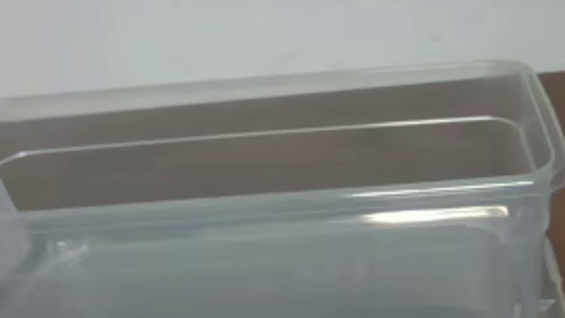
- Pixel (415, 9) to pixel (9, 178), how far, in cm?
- 33.9 centimeters
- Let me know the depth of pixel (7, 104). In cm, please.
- 42.4 centimeters
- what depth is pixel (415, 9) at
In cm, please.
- 57.6 centimeters
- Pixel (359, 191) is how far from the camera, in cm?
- 26.7 centimeters
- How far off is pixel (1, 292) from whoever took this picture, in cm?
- 33.1 centimeters
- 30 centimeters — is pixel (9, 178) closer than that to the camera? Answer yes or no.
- no
